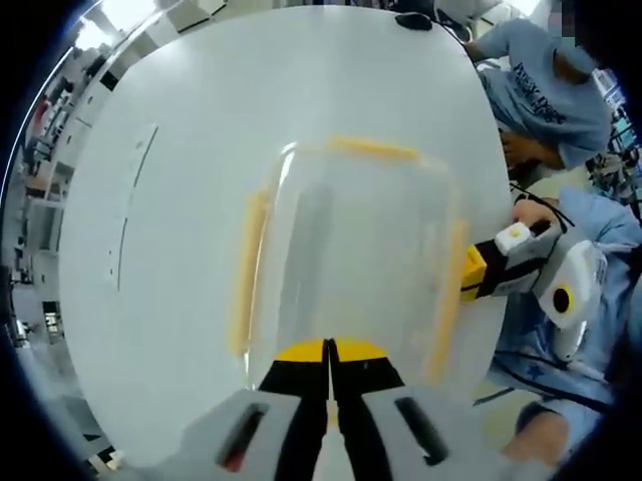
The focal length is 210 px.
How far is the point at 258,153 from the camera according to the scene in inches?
8.77

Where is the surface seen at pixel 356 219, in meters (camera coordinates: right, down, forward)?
(0.029, -0.019, 0.206)

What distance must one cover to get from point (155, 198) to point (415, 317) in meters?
0.36

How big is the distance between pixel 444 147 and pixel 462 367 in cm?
26.3

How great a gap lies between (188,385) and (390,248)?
0.32 meters

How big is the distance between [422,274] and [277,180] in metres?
0.18

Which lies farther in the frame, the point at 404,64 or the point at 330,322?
the point at 404,64

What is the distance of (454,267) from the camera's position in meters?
0.19

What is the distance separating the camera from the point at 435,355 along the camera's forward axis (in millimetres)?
182

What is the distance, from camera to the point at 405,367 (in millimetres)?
183

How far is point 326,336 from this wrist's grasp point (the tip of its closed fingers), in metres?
0.08

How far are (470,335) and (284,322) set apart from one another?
208mm

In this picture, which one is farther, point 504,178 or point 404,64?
point 404,64

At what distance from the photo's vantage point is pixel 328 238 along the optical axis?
0.20m

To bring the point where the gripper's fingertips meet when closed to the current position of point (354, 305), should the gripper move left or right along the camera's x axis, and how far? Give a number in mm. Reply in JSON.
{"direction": "right", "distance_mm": 29}

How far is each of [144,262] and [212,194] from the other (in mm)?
149

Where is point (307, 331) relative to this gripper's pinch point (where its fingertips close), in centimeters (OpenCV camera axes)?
(-1.6, 4.0, 7.1)

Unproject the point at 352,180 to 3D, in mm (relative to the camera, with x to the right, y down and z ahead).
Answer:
(27, -60, 211)

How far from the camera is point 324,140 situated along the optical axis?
0.22m

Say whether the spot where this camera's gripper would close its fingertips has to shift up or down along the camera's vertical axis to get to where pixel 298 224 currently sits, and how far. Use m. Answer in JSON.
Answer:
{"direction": "up", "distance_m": 0.065}

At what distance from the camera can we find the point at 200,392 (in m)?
0.19

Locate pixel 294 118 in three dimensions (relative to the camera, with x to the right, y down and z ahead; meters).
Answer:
(-0.039, -0.146, 0.226)

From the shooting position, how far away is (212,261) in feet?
0.69

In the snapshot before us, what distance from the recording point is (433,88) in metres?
0.23

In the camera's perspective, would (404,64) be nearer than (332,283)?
No
